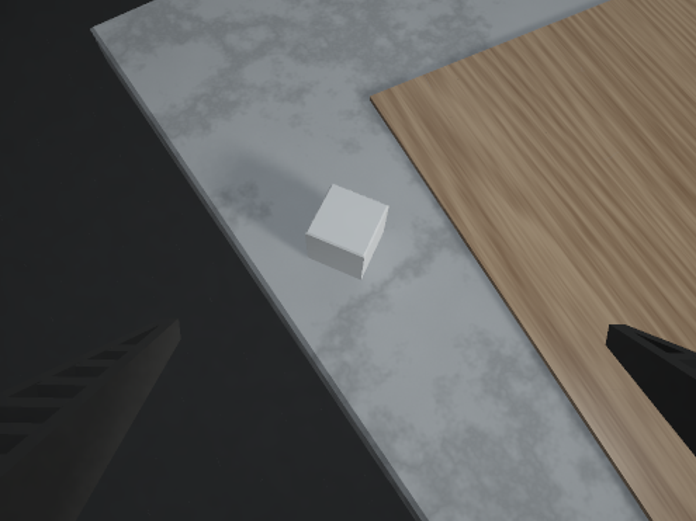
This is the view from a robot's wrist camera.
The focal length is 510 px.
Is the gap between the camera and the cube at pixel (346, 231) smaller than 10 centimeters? No
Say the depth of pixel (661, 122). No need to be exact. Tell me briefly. Relative to the camera, pixel (661, 122) sits at a depth of 25 centimeters.
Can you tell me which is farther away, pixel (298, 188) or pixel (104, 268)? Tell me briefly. Between pixel (298, 188) and pixel (104, 268), the more distant from the lens is pixel (104, 268).
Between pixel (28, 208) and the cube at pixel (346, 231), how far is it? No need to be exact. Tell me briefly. The vector from the cube at pixel (346, 231) to pixel (28, 208) has a length of 125 centimeters.
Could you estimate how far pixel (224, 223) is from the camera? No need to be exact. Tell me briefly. From where the picture was taken, pixel (224, 223) is about 23 centimeters away.
